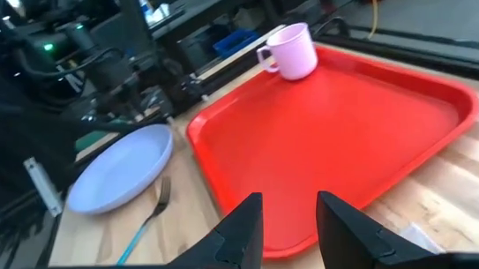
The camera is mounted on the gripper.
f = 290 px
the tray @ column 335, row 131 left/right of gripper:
right
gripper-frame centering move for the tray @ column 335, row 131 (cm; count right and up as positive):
11, -7
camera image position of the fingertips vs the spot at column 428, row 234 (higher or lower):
higher
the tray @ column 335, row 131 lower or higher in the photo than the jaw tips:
higher
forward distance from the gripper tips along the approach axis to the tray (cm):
33
